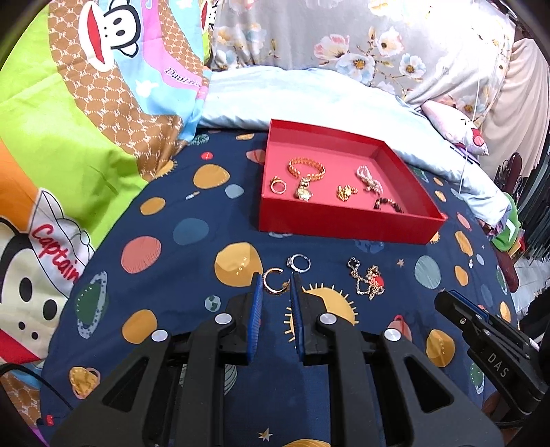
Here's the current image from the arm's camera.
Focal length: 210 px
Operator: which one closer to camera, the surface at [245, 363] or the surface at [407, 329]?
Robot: The surface at [245, 363]
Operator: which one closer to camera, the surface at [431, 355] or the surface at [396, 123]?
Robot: The surface at [431, 355]
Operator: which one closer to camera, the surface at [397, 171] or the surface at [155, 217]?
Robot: The surface at [155, 217]
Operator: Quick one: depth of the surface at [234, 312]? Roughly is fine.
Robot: 8 centimetres
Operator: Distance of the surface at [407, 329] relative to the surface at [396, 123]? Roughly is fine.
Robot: 72 centimetres
